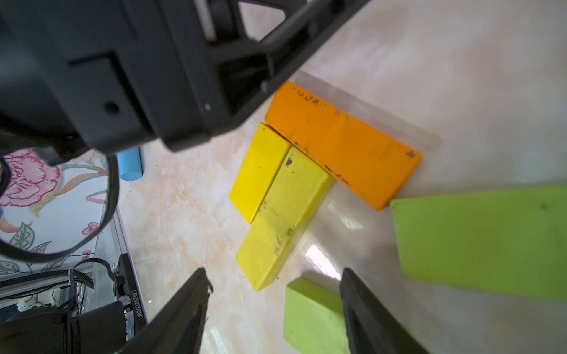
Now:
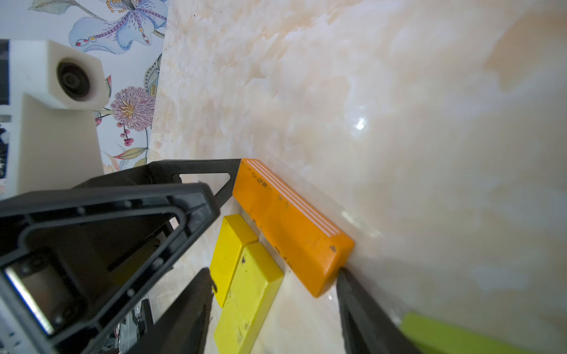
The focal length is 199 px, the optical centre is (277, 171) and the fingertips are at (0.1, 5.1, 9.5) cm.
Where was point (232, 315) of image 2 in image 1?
[266, 227]
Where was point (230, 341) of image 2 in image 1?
[263, 255]
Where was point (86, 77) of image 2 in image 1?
out of view
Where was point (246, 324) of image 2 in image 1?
[289, 229]
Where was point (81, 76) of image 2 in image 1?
out of view
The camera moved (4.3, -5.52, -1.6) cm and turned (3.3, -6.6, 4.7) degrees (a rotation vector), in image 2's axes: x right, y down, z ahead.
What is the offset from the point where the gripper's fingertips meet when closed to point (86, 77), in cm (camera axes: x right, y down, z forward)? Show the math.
Match in image 1: out of view, so can't triangulate
Estimated depth ≈ 10.6 cm
Right of the camera ≈ -10.2 cm
Down from the camera ≈ -4.7 cm
Offset = (right, down, depth) − fingertips = (-10.2, -4.7, 10.6) − (0.1, 5.1, 9.5) = (-10.3, -9.8, 1.1) cm
Between the fingers? no
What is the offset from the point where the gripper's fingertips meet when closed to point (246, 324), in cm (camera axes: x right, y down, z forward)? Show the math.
Match in image 1: (289, 229)
Lens distortion: small
Corrected for the turn = (289, 229) rotated by (-3.3, 6.6, -4.7) degrees = (318, 240)
Disparity in y = 240 − 324 = -84 px
Pixels from centre = 240 − 171 = 69 px
Depth = (focal length × move down − pixels from centre × move ahead) ÷ disparity = (199 × (-5.52) − 69 × (-1.6)) ÷ (-84) = (-1098.48 − (-110.4)) ÷ (-84) = -988.08 ÷ (-84) = 11.8 cm
Right of the camera ≈ -1.9 cm
Down from the camera ≈ 8.5 cm
Offset = (right, down, depth) − fingertips = (-1.9, 8.5, 11.8) − (0.1, 5.1, 9.5) = (-2.0, 3.4, 2.3) cm
Between the fingers? no
